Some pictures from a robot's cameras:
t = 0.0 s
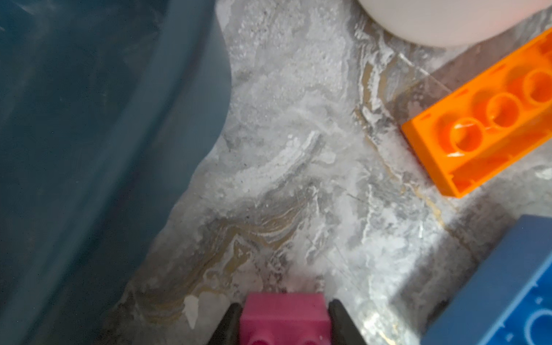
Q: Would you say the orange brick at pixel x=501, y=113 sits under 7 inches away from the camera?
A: Yes
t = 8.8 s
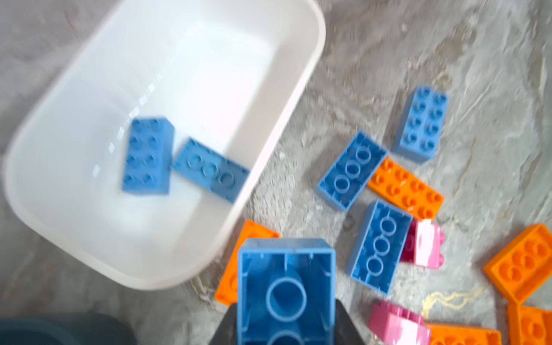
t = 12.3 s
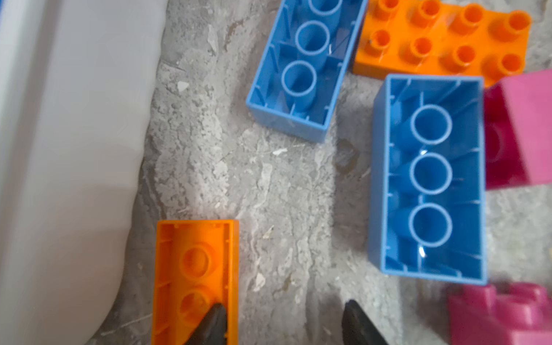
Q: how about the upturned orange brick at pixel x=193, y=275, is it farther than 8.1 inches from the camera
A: No
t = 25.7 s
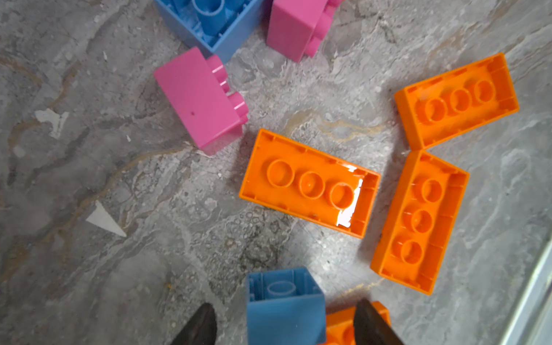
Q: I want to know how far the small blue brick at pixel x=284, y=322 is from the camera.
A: Approximately 3.8 inches
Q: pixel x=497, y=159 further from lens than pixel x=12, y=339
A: Yes
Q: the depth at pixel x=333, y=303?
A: Approximately 5.1 inches
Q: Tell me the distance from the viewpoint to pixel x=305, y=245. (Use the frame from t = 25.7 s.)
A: Approximately 5.1 inches
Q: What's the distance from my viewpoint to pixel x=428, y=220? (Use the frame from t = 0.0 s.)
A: Approximately 3.9 inches
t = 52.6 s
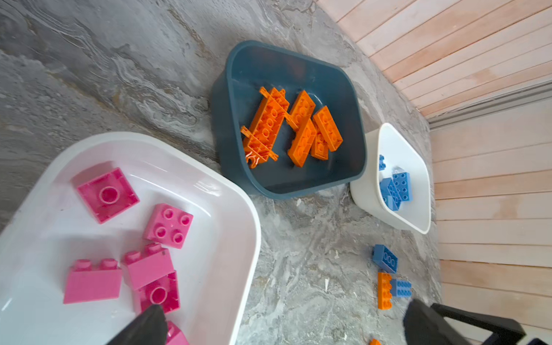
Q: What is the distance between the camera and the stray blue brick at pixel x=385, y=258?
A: Approximately 18.4 inches
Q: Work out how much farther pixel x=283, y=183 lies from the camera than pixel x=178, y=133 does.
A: Approximately 3.0 inches
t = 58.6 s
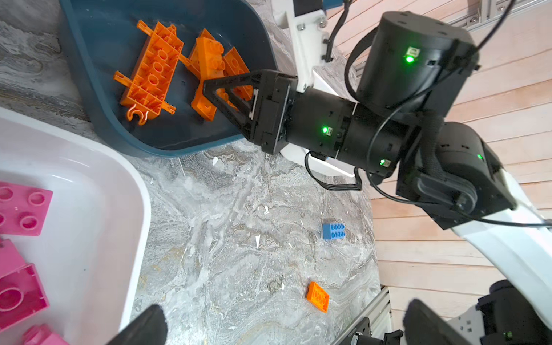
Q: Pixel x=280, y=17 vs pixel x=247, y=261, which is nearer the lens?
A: Pixel x=280, y=17
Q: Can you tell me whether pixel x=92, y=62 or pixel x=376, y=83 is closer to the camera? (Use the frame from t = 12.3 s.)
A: Pixel x=92, y=62
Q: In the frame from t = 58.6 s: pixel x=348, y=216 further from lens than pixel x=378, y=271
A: No
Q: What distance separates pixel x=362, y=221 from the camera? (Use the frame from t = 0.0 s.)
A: Approximately 4.0 inches
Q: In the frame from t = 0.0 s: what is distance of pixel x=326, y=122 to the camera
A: Approximately 4.1 inches
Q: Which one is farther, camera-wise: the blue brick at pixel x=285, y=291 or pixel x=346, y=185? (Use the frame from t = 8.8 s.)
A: Pixel x=346, y=185
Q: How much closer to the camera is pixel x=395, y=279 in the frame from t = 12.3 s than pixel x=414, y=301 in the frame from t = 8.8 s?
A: 4.2 inches
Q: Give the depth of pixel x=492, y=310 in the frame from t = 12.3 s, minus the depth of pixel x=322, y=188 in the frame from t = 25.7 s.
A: -1.8 inches
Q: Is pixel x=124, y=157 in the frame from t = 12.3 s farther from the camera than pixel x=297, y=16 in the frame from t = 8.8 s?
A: No
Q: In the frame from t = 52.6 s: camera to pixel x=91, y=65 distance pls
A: Approximately 8.9 inches
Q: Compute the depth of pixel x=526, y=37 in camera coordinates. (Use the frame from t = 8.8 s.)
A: Approximately 10.5 inches
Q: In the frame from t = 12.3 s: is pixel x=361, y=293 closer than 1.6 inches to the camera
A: No
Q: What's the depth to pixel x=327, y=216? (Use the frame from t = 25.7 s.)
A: Approximately 4.8 inches
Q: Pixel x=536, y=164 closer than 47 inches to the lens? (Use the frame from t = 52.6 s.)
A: Yes
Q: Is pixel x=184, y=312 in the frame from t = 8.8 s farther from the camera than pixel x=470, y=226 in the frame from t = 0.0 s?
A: Yes
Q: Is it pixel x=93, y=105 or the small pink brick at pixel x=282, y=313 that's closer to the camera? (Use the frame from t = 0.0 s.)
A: The small pink brick at pixel x=282, y=313
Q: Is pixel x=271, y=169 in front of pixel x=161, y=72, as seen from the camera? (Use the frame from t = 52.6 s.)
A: No
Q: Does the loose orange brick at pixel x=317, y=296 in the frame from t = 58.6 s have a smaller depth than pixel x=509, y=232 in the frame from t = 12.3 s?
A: No
